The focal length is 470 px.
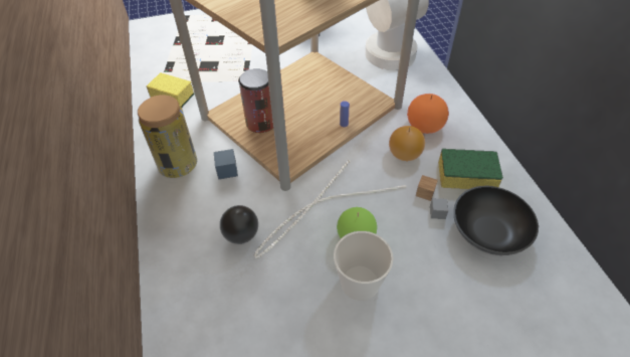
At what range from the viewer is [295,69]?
3.636 feet

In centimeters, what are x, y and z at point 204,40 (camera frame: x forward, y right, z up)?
(121.6, -29.0, 36.2)

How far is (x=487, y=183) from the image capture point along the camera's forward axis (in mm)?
870

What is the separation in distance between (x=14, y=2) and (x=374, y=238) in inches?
21.94

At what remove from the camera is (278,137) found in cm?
78.2

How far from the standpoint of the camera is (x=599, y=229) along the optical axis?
1213 mm

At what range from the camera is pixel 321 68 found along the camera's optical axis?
1.109 m

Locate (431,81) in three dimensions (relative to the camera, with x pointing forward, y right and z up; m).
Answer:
(1.094, 0.273, 0.227)

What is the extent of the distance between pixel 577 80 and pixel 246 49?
2.729ft

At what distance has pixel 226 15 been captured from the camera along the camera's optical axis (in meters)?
0.722

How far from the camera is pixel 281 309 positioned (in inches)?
29.31

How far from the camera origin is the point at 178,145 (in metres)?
0.855

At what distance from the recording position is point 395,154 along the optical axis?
0.912 meters

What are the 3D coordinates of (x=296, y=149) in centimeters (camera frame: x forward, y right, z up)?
(94.3, -3.7, 5.9)
